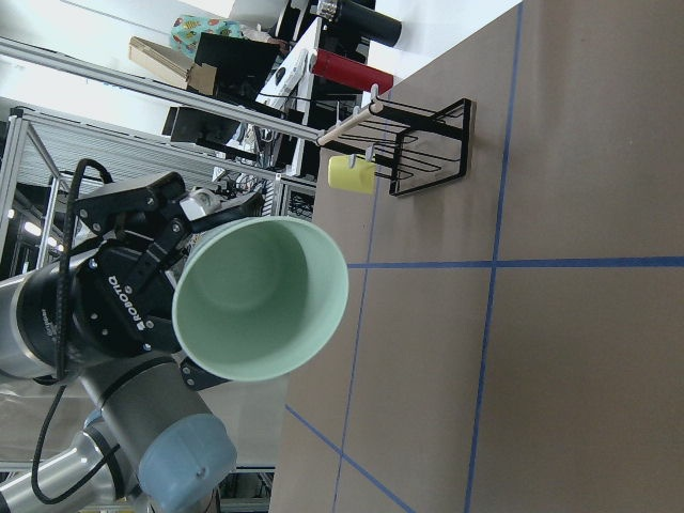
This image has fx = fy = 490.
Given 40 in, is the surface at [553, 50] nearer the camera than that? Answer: Yes
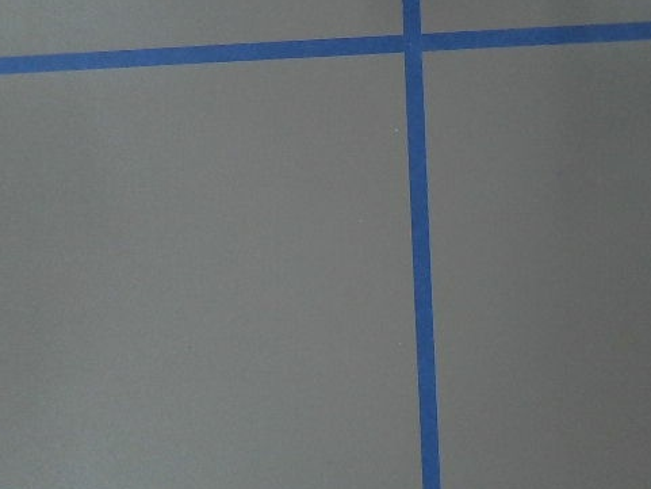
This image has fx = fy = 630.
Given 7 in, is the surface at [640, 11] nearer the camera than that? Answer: No
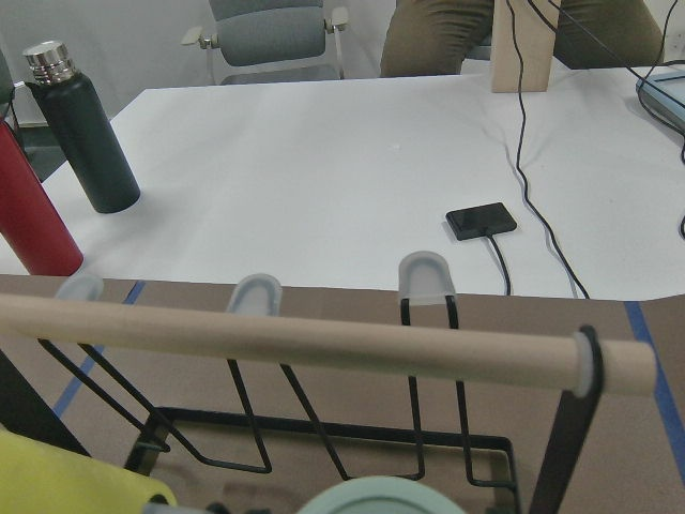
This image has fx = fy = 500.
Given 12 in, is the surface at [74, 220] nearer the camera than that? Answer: No
